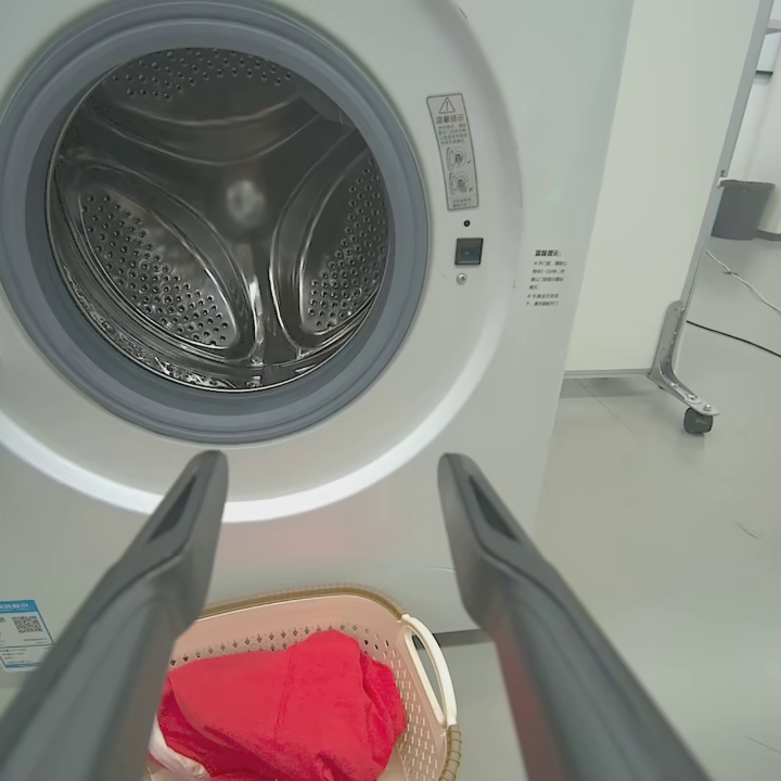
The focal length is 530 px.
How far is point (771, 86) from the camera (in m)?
2.265
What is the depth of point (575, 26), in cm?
33.6
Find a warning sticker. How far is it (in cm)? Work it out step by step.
Pixel: (450, 150)
Edge pixels: (443, 95), (467, 209)
Size in the image = √((467 − 443)² + (209 − 95)²) = 116 px
Physical size ≈ 7.9 cm
Distance from the camera = focal length × physical size ÷ size in the image = 530 × 7.9 ÷ 116 = 36.1 cm
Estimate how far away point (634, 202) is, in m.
0.987
